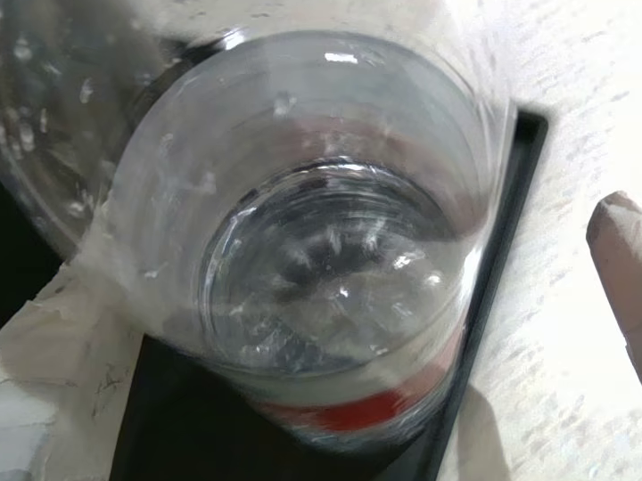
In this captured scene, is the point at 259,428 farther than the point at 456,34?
No

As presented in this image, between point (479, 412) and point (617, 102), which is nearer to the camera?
point (479, 412)

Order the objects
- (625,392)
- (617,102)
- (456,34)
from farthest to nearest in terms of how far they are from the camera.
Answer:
1. (456,34)
2. (617,102)
3. (625,392)

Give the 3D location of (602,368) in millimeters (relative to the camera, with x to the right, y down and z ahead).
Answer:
(93, 42, 186)

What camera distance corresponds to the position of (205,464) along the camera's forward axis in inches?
7.69

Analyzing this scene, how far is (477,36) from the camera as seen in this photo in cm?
25.6

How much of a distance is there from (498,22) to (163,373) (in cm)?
20.6

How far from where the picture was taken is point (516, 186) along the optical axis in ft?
0.721

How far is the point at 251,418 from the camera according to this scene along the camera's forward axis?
0.199 m

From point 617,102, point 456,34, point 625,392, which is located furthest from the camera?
point 456,34

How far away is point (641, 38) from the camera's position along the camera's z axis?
0.783 feet

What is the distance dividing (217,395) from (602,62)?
204 mm

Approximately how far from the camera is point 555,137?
226 mm

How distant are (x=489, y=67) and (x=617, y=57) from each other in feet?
0.171

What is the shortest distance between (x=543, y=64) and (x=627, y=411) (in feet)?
0.474

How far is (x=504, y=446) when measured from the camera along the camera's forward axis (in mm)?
182

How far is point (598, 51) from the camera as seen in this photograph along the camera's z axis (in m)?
0.240

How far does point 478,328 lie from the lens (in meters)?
0.199

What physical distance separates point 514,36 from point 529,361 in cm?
14.5

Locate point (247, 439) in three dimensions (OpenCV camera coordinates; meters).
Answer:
(-0.025, 0.068, 0.196)

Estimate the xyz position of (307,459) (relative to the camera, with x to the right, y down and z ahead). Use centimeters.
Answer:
(-0.4, 7.3, 18.9)

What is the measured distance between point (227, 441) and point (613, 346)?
0.134m
